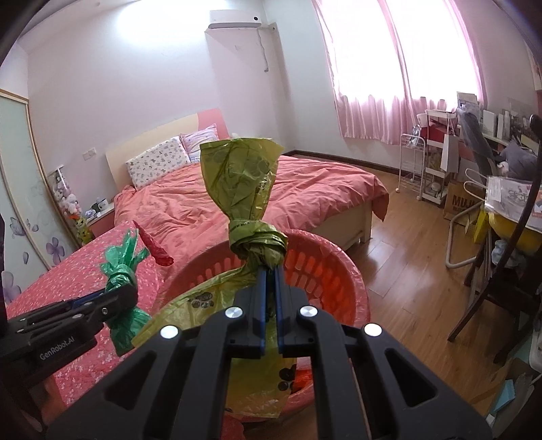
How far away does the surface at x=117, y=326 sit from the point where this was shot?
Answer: 0.116 m
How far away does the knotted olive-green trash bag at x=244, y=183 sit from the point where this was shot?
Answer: 0.145 m
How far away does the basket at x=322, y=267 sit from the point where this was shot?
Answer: 0.302 m
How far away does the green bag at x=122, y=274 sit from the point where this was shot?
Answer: 0.140 m
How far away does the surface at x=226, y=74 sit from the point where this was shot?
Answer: 2.248 m
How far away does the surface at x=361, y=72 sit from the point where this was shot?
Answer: 1.698 m
